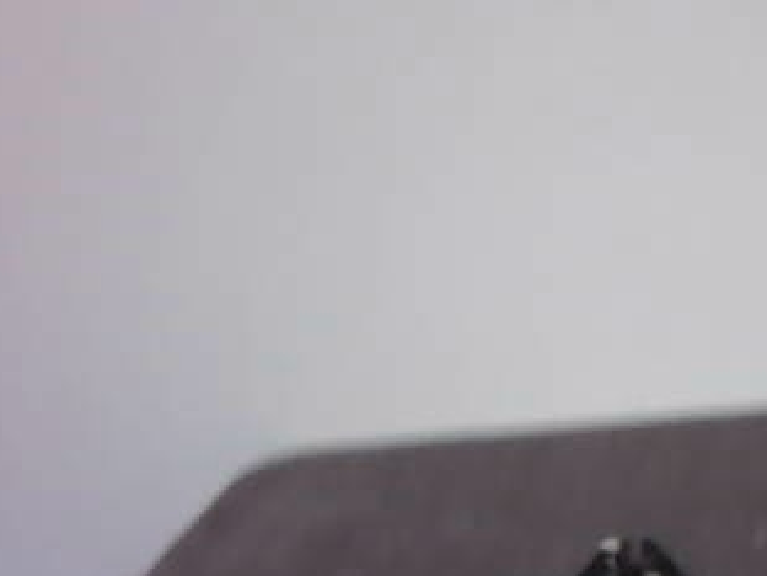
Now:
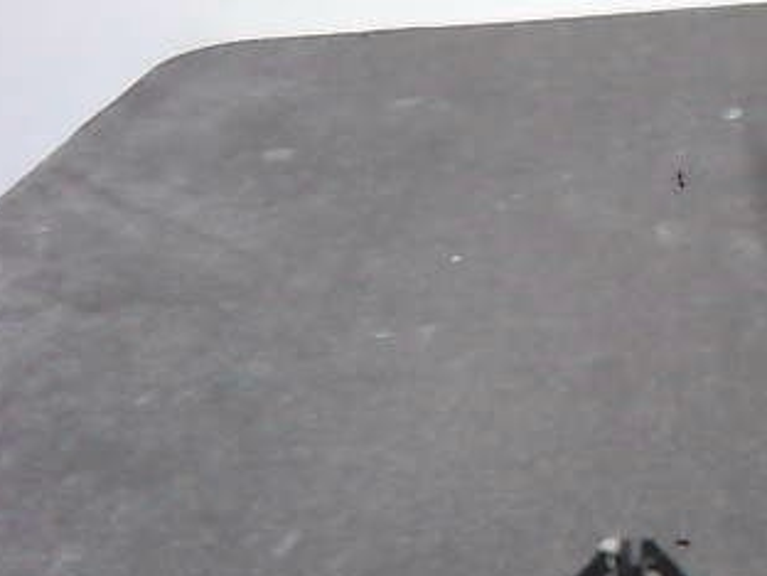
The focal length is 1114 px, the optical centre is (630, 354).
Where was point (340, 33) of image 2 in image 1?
[399, 442]
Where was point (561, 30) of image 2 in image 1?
[600, 439]
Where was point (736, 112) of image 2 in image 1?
[762, 536]
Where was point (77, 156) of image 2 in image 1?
out of view
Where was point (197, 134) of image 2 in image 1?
[272, 559]
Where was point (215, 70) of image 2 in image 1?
[286, 484]
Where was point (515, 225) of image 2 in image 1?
out of view
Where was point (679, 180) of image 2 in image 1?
out of view
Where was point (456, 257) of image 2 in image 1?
out of view
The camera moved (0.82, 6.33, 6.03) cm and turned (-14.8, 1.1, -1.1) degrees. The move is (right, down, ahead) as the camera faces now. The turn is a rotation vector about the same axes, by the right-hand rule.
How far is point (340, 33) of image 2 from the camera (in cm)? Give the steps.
Match in image 1: (399, 442)
Lens distortion: small
Corrected for the turn = (399, 442) rotated by (14.8, -1.1, 1.1) degrees = (374, 147)
Shift in y = 147 - 33 = 114 px
Pixels from centre = 147 - 354 = -207 px
Depth = (focal length * move down - pixels from centre * move ahead) / shift = (1114 * 6.33 - (-207) * 6.03) / 114 = (7051.62 - (-1248.21)) / 114 = 8299.83 / 114 = 72.8 cm
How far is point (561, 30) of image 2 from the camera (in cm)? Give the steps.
Match in image 1: (600, 439)
Lens distortion: small
Corrected for the turn = (600, 439) rotated by (14.8, -1.1, 1.1) degrees = (579, 148)
Shift in y = 148 - 30 = 118 px
Pixels from centre = 148 - 354 = -206 px
Depth = (focal length * move down - pixels from centre * move ahead) / shift = (1114 * 6.33 - (-206) * 6.03) / 118 = (7051.62 - (-1242.18)) / 118 = 8293.8 / 118 = 70.3 cm
